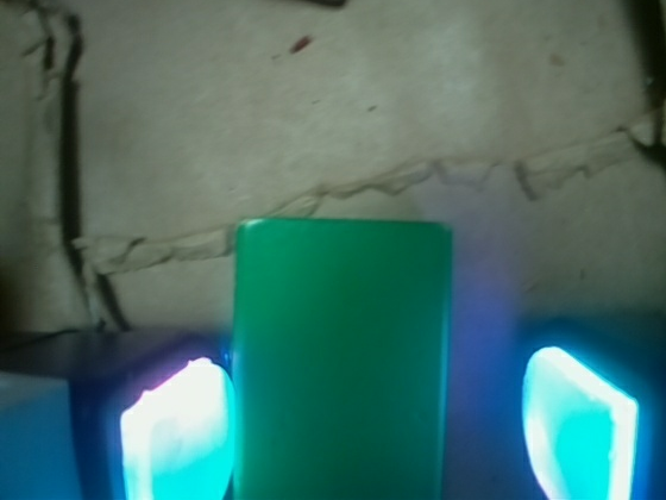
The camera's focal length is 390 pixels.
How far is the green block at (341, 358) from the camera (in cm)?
5.1
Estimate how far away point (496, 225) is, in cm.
6.5
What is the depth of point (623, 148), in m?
0.064
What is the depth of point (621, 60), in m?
0.064
